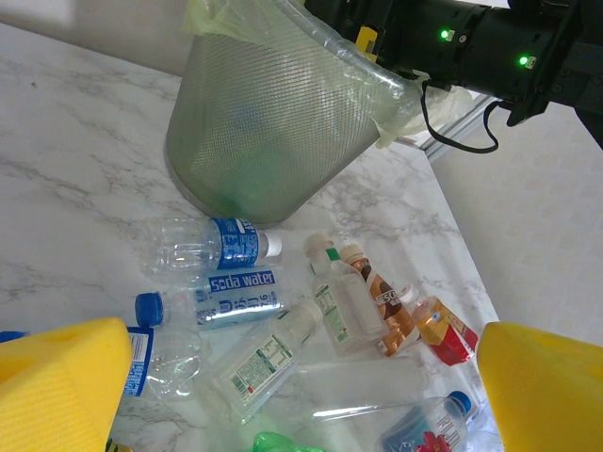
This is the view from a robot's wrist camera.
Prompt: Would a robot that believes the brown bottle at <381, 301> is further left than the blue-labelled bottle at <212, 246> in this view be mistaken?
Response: Yes

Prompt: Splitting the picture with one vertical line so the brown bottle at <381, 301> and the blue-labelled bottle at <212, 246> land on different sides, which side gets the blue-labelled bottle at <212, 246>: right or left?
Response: Left

